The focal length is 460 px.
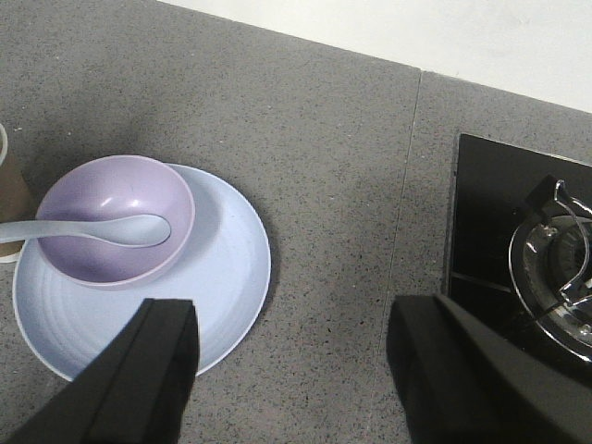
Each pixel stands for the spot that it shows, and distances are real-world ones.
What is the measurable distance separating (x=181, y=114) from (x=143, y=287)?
22.2 cm

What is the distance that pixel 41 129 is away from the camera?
1.682ft

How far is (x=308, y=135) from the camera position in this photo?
551 mm

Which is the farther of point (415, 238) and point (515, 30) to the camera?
point (515, 30)

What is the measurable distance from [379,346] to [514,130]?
1.152 feet

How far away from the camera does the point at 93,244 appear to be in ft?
1.419

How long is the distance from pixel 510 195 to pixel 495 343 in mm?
489

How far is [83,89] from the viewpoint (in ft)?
1.806

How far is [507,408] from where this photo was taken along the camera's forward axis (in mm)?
75

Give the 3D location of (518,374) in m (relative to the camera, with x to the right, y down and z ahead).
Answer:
(0.039, 0.029, 0.081)

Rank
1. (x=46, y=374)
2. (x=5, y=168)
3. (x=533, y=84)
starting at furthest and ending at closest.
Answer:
(x=533, y=84) → (x=46, y=374) → (x=5, y=168)

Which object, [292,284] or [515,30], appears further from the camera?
[515,30]

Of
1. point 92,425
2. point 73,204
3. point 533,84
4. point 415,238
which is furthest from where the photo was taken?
point 533,84

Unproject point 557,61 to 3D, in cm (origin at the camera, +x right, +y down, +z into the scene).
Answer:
(32.8, -18.4, 58.2)

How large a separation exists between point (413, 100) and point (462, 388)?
56.3 centimetres

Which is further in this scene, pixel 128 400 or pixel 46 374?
pixel 46 374

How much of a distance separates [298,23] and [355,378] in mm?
462

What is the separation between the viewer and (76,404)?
0.247ft

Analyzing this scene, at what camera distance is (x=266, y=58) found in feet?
2.017

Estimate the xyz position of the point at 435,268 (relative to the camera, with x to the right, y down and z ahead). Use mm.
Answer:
(143, 64, 476)

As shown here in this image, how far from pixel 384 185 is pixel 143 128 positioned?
28.4cm

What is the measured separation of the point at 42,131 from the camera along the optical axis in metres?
0.511

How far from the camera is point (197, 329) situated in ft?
0.399
